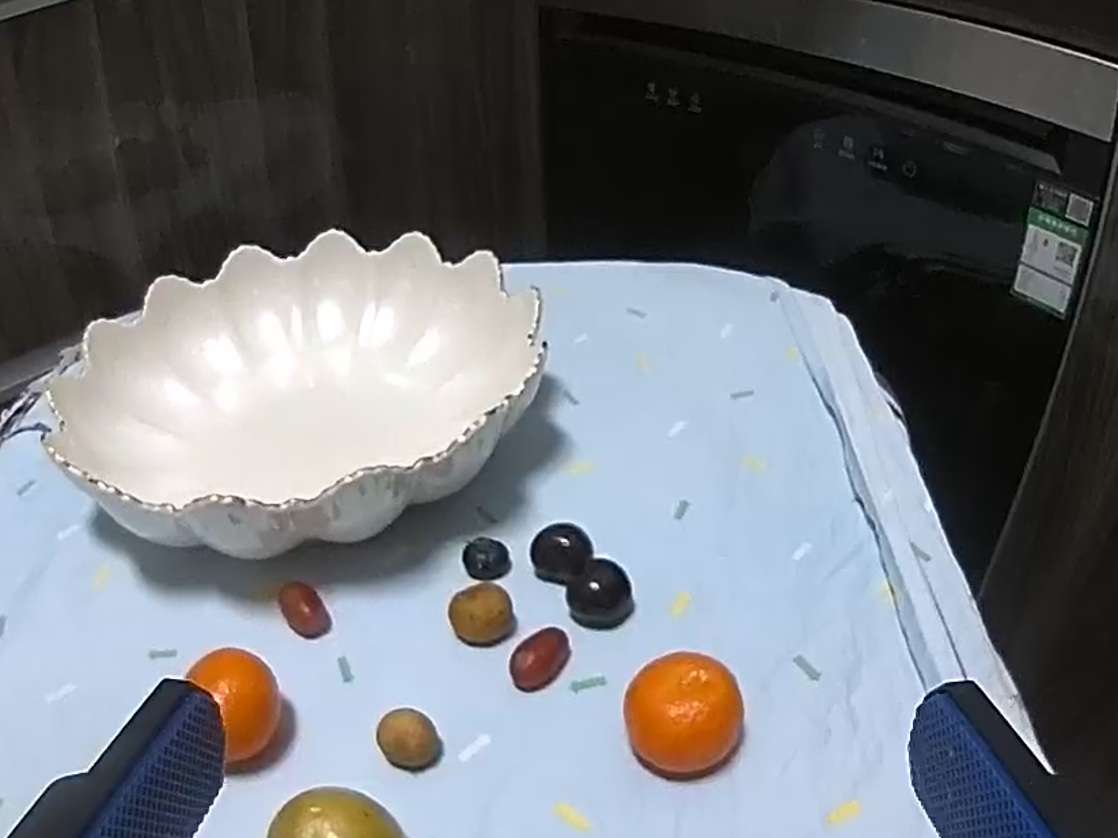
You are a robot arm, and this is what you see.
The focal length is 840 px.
the orange located at (679, 704) grasp width (cm) = 4.2
d(the built-in dishwasher located at (913, 165), the white scalloped bowl located at (280, 404)) (cm) = 45.4
which nearer the orange located at (679, 704) vs the built-in dishwasher located at (913, 165) = orange
